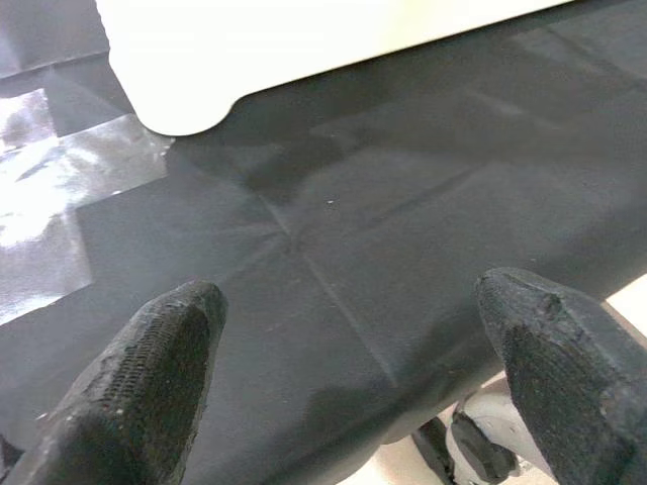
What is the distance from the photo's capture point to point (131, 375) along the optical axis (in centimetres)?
6.3

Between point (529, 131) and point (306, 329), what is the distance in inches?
7.20

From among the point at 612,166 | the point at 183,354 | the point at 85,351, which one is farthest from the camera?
the point at 612,166

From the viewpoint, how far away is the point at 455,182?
0.741 feet

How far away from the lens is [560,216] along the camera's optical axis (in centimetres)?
21.6

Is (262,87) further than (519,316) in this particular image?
Yes

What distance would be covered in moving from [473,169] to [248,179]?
4.96 inches

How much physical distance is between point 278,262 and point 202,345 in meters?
0.11

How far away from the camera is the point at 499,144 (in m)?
0.24

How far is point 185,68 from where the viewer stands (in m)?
0.21

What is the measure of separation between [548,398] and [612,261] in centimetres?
17.0

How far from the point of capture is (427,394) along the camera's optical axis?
171 mm

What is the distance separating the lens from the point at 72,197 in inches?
8.42

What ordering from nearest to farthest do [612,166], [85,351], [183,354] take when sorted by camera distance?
[183,354]
[85,351]
[612,166]

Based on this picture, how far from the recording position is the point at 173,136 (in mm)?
238

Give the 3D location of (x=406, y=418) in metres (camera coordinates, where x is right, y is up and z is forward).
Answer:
(0.033, -0.071, 0.167)

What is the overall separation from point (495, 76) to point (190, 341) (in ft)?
0.90

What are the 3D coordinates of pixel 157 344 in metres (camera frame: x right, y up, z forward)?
(-0.028, -0.017, 0.070)

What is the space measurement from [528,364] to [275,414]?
113 millimetres

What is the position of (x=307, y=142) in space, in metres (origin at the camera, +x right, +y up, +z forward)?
(-0.010, 0.059, 0.237)

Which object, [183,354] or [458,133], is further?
[458,133]

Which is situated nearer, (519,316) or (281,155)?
(519,316)

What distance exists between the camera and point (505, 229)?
0.692 feet
